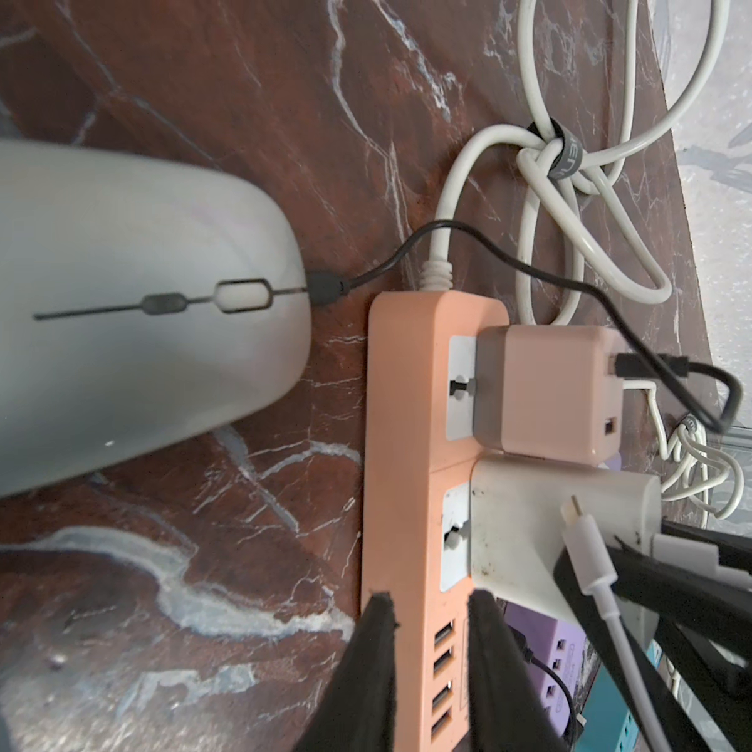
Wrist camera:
### Hey, how wide's the pink adapter (cm)?
approximately 4.8 centimeters

### Where along the depth axis is the orange power strip, counting from the camera (cm)?
approximately 14.3 centimeters

### How distant is the white charger at (536, 520) from the orange power strip at (402, 416) (cm)?
approximately 5.5 centimeters

### Can you measure the wireless mouse at (62, 313) to the pink adapter at (544, 391) (cm)?
approximately 11.8 centimeters

